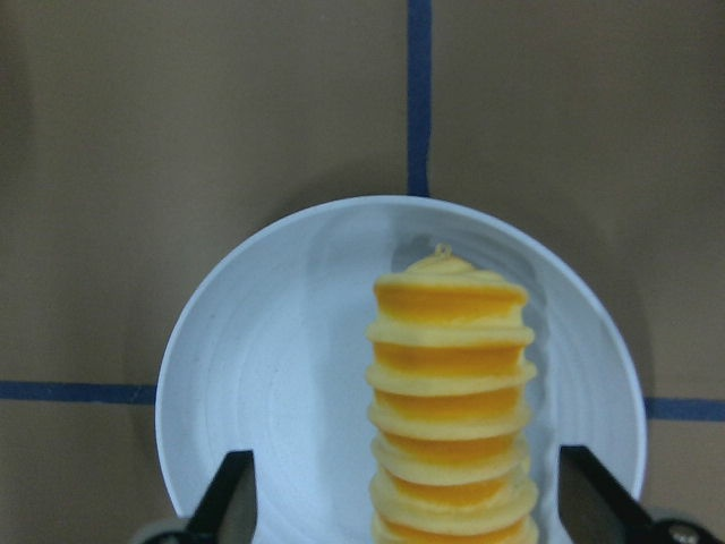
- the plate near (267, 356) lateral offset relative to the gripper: left 57 mm
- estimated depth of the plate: 242 mm
